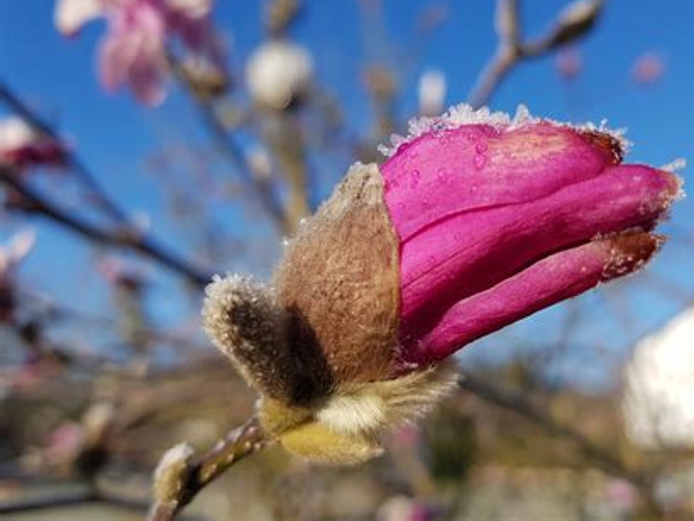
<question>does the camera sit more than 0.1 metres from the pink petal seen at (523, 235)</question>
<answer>Yes</answer>
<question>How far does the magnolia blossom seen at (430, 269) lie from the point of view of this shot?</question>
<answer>Around 0.131 metres</answer>
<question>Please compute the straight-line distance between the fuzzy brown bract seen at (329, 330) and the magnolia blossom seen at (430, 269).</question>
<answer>Around 0.012 metres</answer>
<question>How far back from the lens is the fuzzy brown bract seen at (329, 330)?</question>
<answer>Around 0.136 metres</answer>
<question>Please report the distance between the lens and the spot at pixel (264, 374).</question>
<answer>Around 0.137 metres</answer>
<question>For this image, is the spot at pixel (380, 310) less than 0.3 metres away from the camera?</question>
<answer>Yes</answer>
